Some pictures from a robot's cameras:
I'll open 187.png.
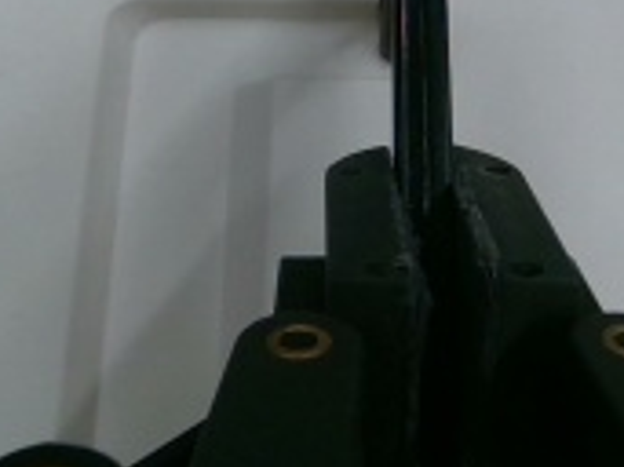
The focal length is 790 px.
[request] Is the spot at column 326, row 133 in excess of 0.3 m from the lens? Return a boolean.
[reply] false
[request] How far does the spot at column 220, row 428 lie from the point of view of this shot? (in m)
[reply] about 0.063 m
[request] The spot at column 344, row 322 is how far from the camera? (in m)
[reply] about 0.079 m
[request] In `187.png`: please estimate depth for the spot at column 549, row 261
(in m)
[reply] about 0.080 m
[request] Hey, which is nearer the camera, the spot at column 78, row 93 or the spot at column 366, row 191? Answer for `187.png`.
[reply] the spot at column 366, row 191
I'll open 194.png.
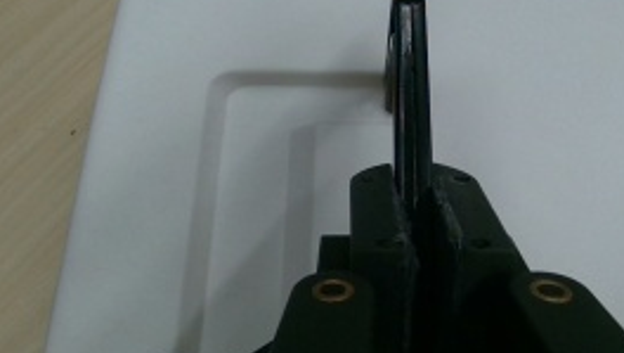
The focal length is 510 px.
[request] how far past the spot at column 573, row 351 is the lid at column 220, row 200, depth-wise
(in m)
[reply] about 0.096 m
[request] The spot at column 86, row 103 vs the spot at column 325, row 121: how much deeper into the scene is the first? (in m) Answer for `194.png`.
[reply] about 0.109 m
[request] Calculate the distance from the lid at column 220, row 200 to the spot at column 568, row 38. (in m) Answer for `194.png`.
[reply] about 0.122 m
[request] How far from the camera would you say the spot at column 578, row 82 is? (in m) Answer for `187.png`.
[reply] about 0.148 m
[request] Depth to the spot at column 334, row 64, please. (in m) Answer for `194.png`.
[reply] about 0.163 m
